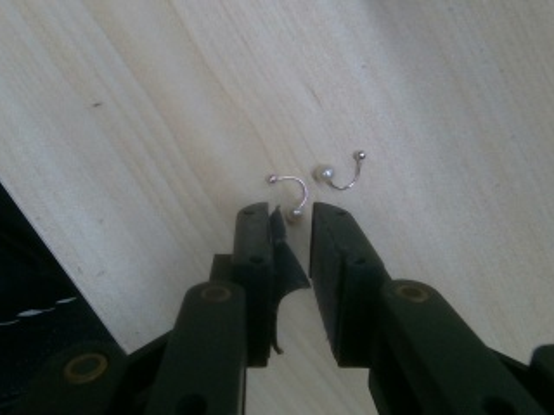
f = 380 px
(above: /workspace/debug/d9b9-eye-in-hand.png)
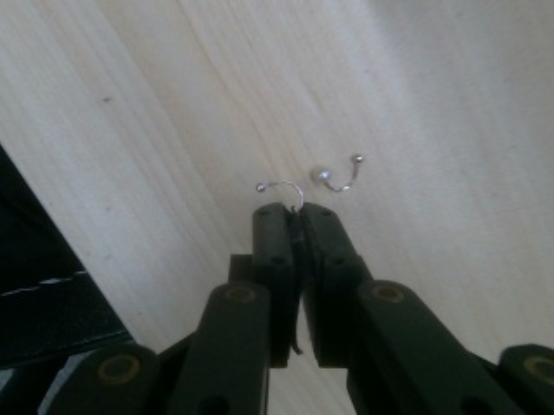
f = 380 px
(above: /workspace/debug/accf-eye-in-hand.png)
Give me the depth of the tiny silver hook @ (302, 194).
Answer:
Its depth is about 124 millimeters.
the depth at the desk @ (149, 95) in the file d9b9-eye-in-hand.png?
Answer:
111 millimeters, roughly.
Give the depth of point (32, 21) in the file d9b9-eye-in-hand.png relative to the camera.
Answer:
104 millimeters or so.
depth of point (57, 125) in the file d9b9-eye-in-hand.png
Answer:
Roughly 110 millimeters.
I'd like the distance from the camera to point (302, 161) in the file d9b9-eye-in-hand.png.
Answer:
Approximately 119 millimeters.
